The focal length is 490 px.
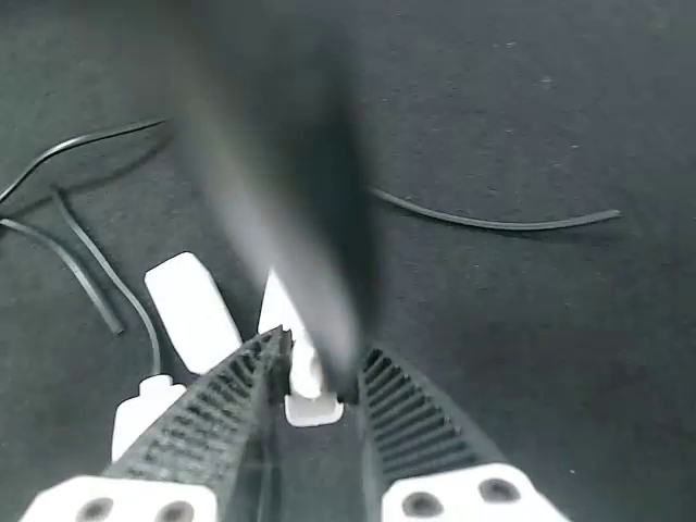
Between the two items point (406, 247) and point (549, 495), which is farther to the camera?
point (406, 247)

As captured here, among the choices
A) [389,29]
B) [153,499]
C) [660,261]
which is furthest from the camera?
[389,29]

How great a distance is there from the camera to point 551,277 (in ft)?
0.695

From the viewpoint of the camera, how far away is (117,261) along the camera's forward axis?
232 mm

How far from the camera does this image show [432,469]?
8.0cm

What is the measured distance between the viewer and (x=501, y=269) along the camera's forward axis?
8.47 inches

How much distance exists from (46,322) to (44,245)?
3.9 cm

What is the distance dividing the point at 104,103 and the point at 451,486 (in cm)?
26.7

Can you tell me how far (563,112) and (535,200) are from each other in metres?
0.051

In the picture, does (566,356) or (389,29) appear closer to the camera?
(566,356)

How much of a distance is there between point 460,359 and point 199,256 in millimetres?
125

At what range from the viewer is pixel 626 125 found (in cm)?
23.5

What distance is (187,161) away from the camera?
0.249 metres

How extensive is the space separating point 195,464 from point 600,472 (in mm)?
165

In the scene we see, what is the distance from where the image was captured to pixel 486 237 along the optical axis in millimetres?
221

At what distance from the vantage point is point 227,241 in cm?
23.1

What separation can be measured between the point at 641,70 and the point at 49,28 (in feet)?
1.074

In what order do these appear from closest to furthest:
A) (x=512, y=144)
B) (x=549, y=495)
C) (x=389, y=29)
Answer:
(x=549, y=495) < (x=512, y=144) < (x=389, y=29)

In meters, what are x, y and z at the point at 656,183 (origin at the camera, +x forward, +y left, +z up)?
(0.223, -0.142, 0.032)

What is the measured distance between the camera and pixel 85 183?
25.0cm

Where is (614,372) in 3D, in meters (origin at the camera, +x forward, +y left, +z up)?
(0.196, -0.108, -0.047)

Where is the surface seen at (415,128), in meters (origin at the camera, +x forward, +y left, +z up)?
(0.245, -0.037, 0.062)

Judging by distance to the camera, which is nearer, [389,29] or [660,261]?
[660,261]
